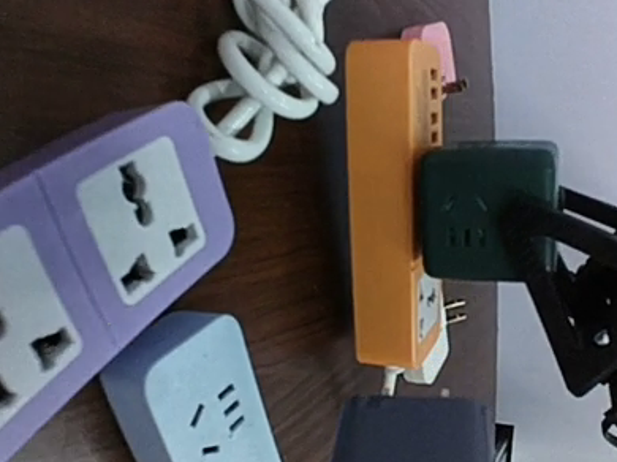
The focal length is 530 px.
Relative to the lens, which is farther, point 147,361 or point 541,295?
point 541,295

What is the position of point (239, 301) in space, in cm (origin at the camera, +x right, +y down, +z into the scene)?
(-2.8, 2.8, 21.3)

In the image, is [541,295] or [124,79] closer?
[124,79]

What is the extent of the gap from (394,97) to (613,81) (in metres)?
0.47

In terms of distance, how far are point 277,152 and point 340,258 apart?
7.5cm

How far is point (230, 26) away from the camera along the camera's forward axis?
0.668 feet

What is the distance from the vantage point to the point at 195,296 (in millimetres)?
192

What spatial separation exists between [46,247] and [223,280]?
10.0cm

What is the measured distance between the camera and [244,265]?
0.22 meters

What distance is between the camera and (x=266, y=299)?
0.747 feet

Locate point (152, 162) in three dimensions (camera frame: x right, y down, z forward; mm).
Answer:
(-41, -18, 136)

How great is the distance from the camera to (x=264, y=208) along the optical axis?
227 millimetres

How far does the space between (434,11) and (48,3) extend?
1.113 ft

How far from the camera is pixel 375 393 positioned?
0.32 m

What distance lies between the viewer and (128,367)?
0.14 metres

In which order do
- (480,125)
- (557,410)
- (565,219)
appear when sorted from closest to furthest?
(565,219)
(480,125)
(557,410)

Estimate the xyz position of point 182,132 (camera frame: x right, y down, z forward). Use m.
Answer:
(-0.036, -0.027, 0.145)

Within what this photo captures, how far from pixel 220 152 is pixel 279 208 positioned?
66mm

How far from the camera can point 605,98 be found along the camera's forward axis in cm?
55.1

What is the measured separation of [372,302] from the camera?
248 millimetres

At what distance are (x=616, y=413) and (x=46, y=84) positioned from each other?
0.23 meters

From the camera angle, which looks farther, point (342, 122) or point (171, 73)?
point (342, 122)

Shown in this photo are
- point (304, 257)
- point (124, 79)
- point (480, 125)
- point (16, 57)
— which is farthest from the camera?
point (480, 125)
